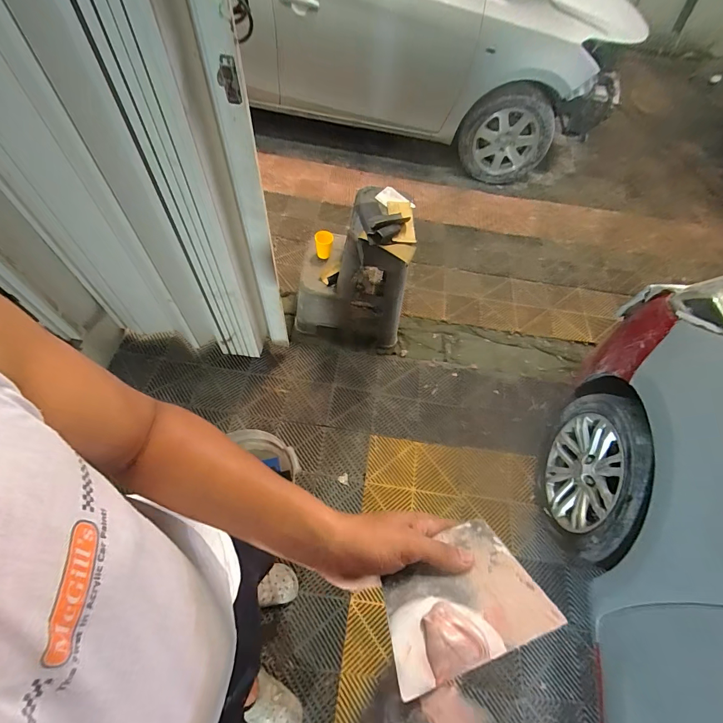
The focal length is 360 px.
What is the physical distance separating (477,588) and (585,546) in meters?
1.044

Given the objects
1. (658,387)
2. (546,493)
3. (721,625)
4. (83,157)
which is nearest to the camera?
(721,625)

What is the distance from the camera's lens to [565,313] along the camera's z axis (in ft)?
6.598

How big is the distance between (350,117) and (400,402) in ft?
6.622

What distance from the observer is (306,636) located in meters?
1.205

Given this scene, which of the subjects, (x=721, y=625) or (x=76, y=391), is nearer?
(x=76, y=391)

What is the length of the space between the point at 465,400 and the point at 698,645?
1.051 m

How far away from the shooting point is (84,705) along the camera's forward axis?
8.32 inches

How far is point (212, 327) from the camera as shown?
1.439m

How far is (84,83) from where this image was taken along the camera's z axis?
696mm

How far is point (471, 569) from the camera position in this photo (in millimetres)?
326

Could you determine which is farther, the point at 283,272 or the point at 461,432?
the point at 283,272

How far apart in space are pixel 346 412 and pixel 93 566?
1408mm

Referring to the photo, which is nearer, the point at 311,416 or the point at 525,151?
the point at 311,416

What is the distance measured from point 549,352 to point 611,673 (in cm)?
133.5

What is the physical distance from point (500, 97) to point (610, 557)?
2.420 metres

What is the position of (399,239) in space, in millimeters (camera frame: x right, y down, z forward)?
(139, -449, 1316)

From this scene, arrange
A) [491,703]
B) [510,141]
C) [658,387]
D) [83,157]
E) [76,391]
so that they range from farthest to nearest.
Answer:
[510,141], [491,703], [658,387], [83,157], [76,391]

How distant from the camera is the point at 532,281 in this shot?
7.065 ft

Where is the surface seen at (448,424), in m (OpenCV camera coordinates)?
(0.396, 0.285, 1.623)

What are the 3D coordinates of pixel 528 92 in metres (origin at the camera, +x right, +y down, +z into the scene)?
(0.976, -1.573, 2.080)

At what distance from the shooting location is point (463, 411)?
5.442 ft

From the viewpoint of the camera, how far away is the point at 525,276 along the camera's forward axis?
216.2 cm
